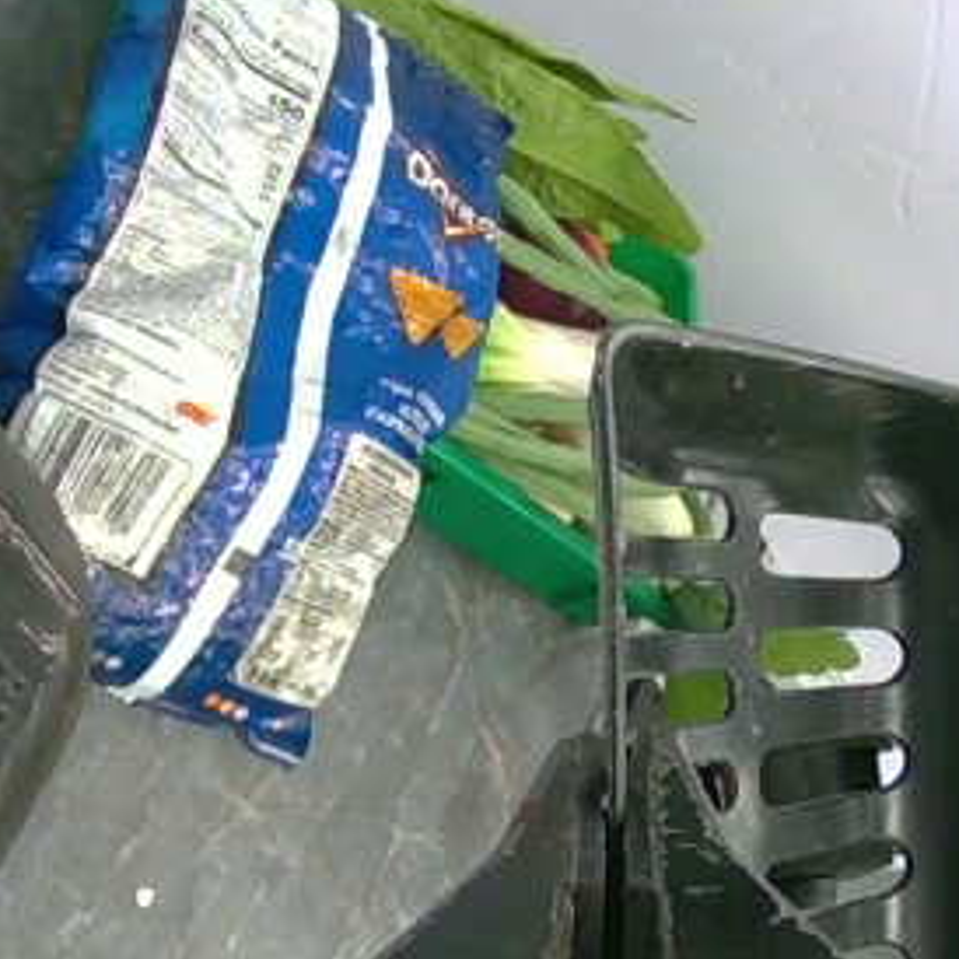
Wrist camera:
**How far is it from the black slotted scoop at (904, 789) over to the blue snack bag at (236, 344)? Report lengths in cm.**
about 32.7 cm

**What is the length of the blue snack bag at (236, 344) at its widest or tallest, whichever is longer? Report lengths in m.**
about 0.270 m

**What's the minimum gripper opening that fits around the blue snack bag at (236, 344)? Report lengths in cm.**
about 16.7 cm

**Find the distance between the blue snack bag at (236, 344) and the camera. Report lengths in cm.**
about 45.8 cm

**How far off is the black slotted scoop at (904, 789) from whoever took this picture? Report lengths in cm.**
about 20.3 cm

